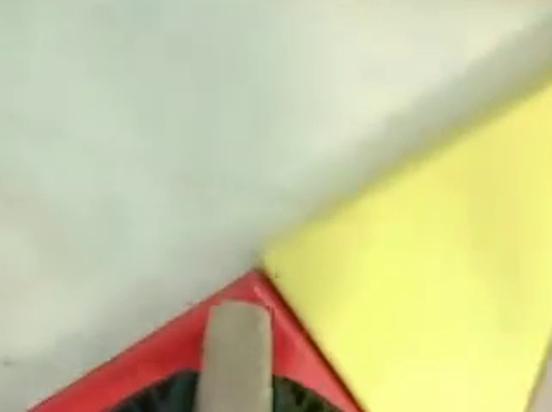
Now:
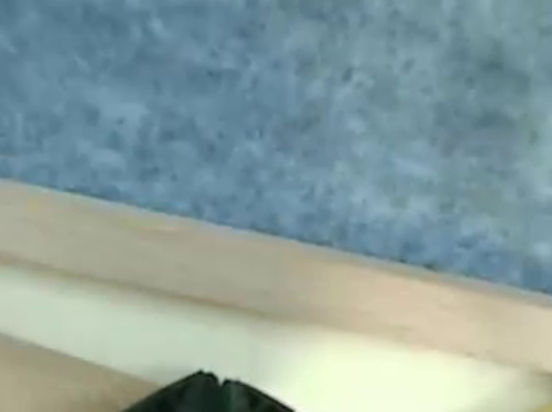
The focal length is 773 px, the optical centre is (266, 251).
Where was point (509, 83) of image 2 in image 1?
out of view
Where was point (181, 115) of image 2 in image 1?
out of view
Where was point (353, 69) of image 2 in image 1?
out of view
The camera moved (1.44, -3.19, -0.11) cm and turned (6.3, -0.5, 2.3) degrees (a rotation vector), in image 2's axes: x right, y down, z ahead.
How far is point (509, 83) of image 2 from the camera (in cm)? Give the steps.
Same point in image 1: out of view, so can't triangulate
Depth by eye ≈ 11.3 cm
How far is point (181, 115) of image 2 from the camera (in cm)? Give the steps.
Same point in image 1: out of view, so can't triangulate
Depth by eye ≈ 11.6 cm
